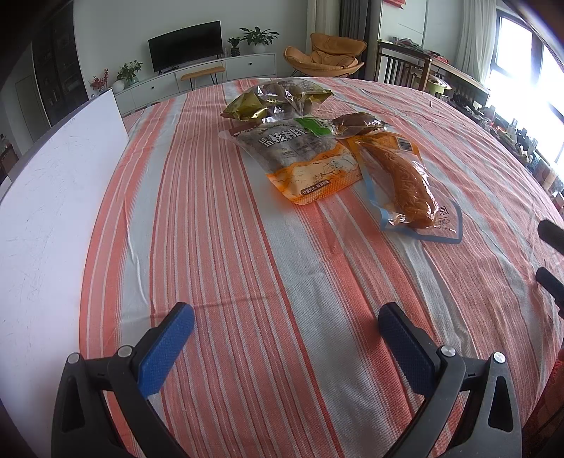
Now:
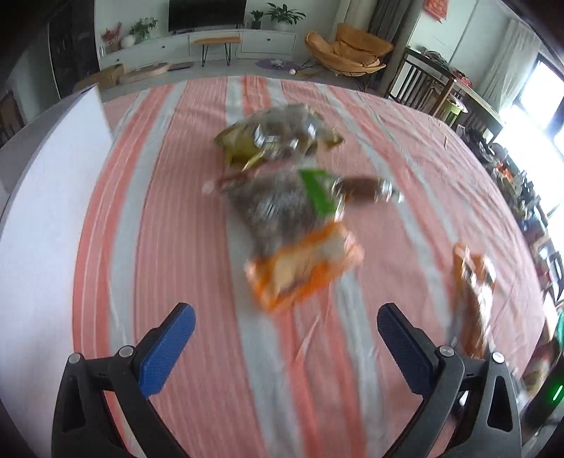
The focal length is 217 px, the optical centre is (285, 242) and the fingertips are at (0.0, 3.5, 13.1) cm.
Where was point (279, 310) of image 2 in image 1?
[304, 203]
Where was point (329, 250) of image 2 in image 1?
[341, 162]
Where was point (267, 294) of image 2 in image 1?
[290, 191]
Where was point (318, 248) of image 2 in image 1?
[331, 161]
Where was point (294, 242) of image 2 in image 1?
[307, 157]
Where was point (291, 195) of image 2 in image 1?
[296, 131]
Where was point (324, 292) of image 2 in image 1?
[346, 193]
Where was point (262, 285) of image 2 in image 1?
[284, 186]
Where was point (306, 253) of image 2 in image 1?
[320, 165]
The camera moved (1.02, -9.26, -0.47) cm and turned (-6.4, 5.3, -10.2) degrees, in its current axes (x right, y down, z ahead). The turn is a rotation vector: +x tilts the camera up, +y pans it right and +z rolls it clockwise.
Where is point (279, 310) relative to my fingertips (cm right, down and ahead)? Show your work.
Same point in image 1: (304, 203)
Lens distortion: small
Without the rotation = (304, 203) rotated by (6.4, -5.3, 10.2) degrees = (293, 180)
Shift in y = 180 - 310 = -130 px
Pixels from centre = 180 - 242 = -62 px
Depth = (focal length * move down - pixels from centre * move ahead) / shift = (217 * (-9.26) - (-62) * (-0.47)) / (-130) = (-2009.42 - 29.14) / (-130) = -2038.56 / (-130) = 15.7 cm
Right of the camera ~ -0.5 cm
Down from the camera ~ 5.1 cm
Offset = (right, down, depth) - fingertips = (-0.5, 5.1, 15.7) - (0.0, 3.5, 13.1) = (-0.5, 1.6, 2.6) cm
Is that point where the fingertips would close? no
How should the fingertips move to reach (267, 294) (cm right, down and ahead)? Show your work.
Same point in image 1: (290, 191)
Lens distortion: small
Without the rotation = (290, 191) rotated by (6.4, -5.3, 10.2) degrees = (281, 165)
Shift in y = 165 - 294 = -129 px
Pixels from centre = 165 - 242 = -77 px
Depth = (focal length * move down - pixels from centre * move ahead) / shift = (217 * (-9.26) - (-77) * (-0.47)) / (-129) = (-2009.42 - 36.19) / (-129) = -2045.61 / (-129) = 15.9 cm
Right of the camera = (x - centre x) * depth / focal length = (267 - 285) * 15.9 / 217 = -1.3 cm
Down from the camera = (y - centre y) * depth / focal length = (294 - 242) * 15.9 / 217 = 3.8 cm
Offset = (right, down, depth) - fingertips = (-1.3, 3.8, 15.9) - (0.0, 3.5, 13.1) = (-1.3, 0.3, 2.8) cm
Is that point where the fingertips would close? no
